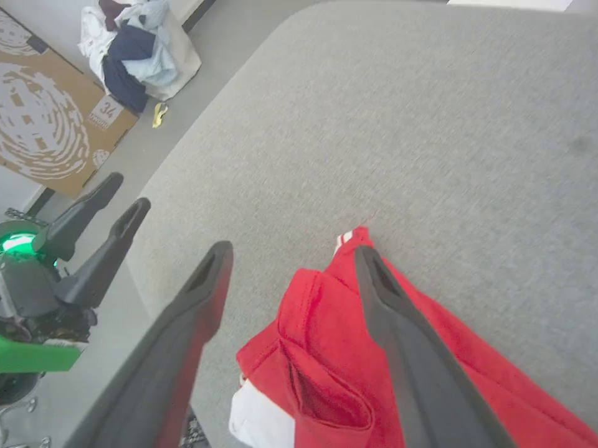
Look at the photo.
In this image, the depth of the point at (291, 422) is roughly 21.4 cm.
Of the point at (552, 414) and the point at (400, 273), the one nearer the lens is the point at (552, 414).
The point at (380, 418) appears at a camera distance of 17.1 cm.
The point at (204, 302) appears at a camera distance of 7.9 cm.
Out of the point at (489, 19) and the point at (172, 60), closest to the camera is the point at (489, 19).
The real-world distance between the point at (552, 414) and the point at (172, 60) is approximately 166.0 cm.
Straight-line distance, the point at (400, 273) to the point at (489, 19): 27.3 cm.
